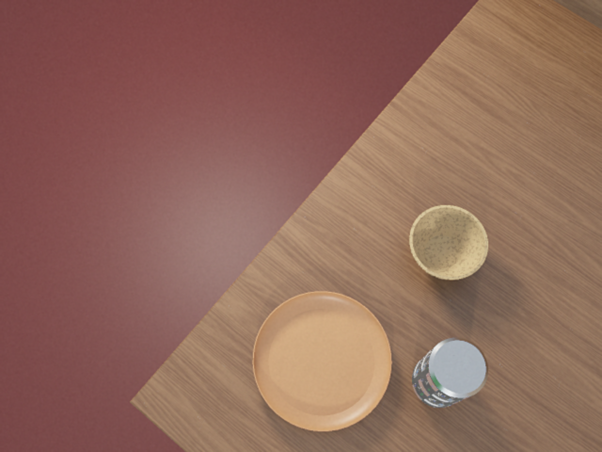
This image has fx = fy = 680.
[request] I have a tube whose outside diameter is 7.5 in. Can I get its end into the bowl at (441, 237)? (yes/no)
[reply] no
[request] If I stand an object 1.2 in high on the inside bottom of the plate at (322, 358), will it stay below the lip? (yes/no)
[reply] no
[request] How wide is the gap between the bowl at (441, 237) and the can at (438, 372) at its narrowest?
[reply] 3.5 in
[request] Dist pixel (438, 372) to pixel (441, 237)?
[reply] 9.2 in
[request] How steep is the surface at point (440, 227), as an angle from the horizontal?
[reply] 52 deg
